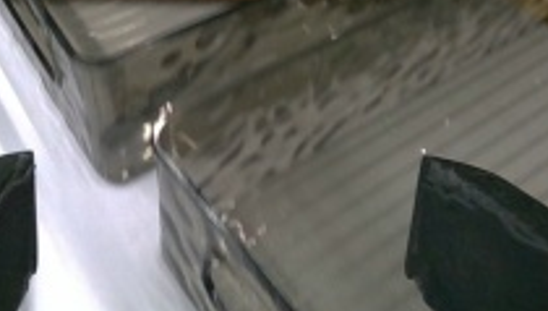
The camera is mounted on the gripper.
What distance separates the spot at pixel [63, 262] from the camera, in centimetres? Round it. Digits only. 21
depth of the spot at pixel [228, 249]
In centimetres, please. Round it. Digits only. 15
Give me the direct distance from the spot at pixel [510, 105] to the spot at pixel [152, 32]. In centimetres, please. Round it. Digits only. 18
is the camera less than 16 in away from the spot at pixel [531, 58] yes
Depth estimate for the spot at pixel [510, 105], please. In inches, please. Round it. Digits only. 11
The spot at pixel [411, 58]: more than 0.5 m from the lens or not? no
